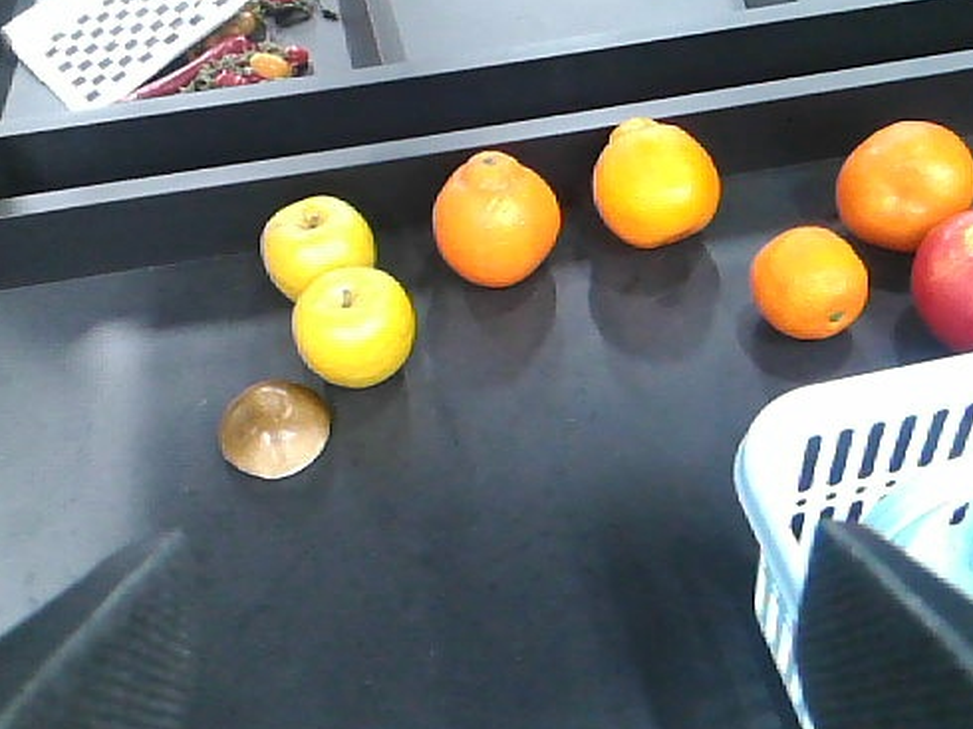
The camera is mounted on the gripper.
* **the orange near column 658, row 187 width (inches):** 3.4
